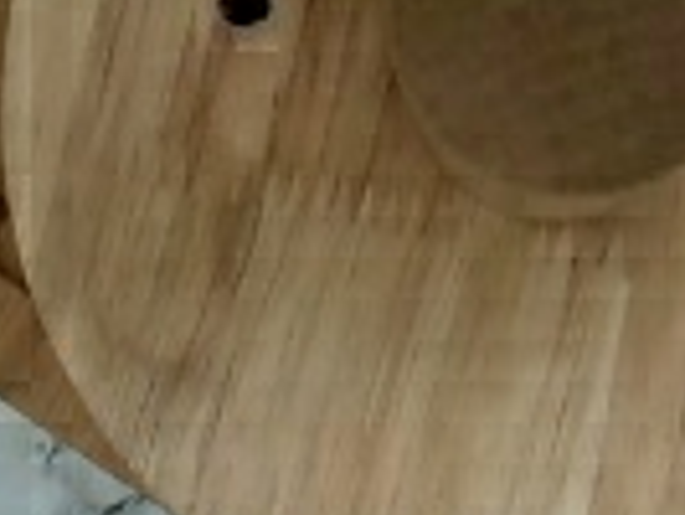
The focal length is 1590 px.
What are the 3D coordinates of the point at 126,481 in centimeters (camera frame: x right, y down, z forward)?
(-3.1, 3.2, 22.7)

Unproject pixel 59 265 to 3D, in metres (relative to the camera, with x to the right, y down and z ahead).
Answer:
(-0.036, 0.001, 0.202)

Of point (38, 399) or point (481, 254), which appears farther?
point (38, 399)

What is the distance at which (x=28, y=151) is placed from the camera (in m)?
0.202

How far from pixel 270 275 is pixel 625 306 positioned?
4.3 cm

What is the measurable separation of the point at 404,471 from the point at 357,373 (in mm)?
13

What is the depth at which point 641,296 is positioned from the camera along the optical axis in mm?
191

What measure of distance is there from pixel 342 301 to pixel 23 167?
45 mm

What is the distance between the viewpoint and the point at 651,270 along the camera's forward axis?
191mm

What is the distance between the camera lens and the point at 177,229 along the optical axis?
0.199m

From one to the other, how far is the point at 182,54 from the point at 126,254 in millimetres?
26

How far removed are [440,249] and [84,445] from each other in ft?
0.220

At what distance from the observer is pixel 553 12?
0.427 feet

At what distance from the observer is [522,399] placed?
0.194 metres

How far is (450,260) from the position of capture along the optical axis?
0.194 m

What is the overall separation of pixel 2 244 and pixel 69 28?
43 mm

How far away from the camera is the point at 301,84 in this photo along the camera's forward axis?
196 mm

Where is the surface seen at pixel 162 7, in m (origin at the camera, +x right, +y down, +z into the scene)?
(-0.023, -0.032, 0.198)

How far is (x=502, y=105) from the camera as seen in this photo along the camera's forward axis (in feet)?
0.431

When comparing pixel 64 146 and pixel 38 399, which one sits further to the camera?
pixel 38 399
